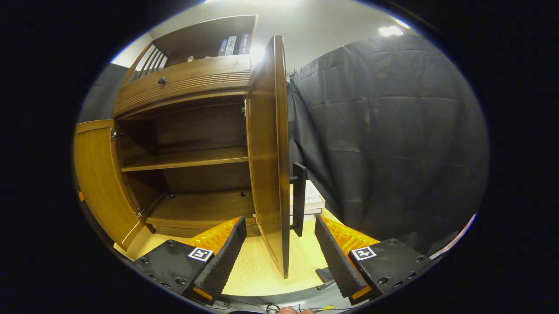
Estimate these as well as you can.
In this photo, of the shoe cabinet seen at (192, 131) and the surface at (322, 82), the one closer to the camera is the shoe cabinet seen at (192, 131).
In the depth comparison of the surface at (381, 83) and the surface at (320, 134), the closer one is the surface at (381, 83).
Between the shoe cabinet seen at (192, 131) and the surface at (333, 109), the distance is 37.5 inches.
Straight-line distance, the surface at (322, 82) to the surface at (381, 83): 22.8 inches.
